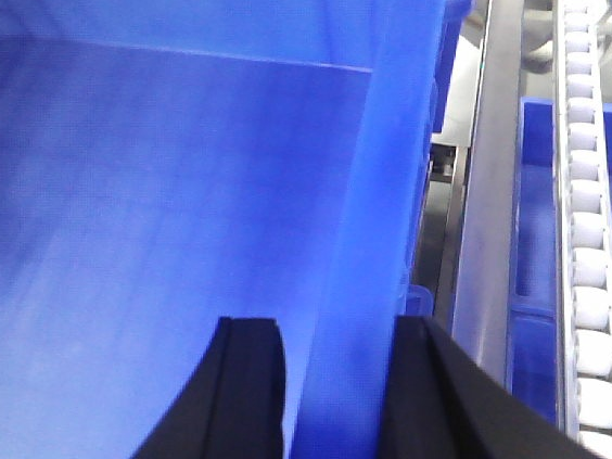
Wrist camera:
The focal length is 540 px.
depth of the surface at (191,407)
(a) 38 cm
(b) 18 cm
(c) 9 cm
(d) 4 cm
c
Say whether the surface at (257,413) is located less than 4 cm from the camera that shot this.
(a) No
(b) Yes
a
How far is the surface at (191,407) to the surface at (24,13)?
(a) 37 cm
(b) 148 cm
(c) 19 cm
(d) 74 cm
a
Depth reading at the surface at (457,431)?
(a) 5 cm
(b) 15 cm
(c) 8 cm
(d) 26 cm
c
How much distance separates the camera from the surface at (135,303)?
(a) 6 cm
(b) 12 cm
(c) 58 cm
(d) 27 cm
d
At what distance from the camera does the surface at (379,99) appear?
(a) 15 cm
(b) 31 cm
a
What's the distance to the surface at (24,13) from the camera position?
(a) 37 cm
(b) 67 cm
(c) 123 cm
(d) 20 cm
a
